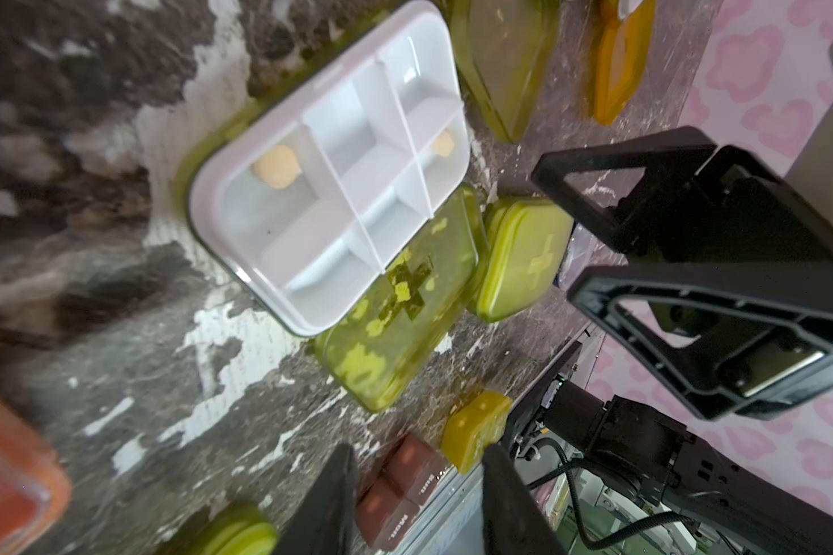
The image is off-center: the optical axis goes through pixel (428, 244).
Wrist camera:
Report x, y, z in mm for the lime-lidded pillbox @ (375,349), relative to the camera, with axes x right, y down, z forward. (-20, 45, 181)
